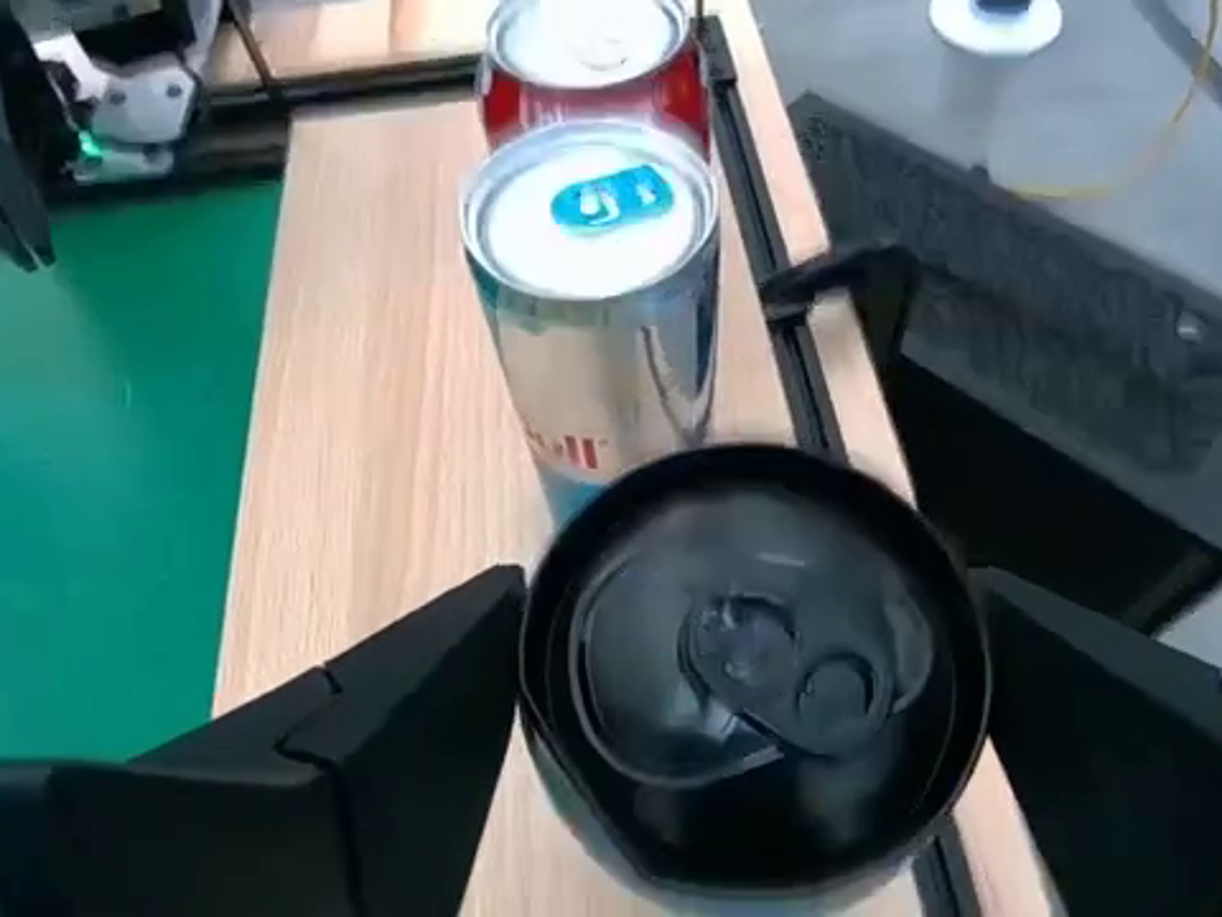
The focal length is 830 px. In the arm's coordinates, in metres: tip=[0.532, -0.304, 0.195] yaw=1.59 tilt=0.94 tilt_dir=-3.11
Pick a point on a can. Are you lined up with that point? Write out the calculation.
Can: pixel (591, 199)
Going straight down, the gripper lands at: (753, 603)
Gap right in the image ≈ -0.027 m
Gap up in the image ≈ 0.090 m
Image right, in the arm's axes = (cos(yaw), sin(yaw)) = (cos(1.59), sin(1.59)) = (-0.019, 1.000)
Image up, in the arm's axes = (-sin(yaw), cos(yaw)) = (-1.000, -0.019)
Move = gap right · image right + gap up · image up = -0.027 · (-0.019, 1.000) + 0.090 · (-1.000, -0.019) = (-0.089, -0.029) m
Target = tip + move = (0.532, -0.304) + (-0.089, -0.029) = (0.443, -0.333) m
Length of the move = √((-0.089)² + (-0.029)²) = 0.094 m
Lined up (within 0.02 m)? 0.094 ≥ 0.02, so no
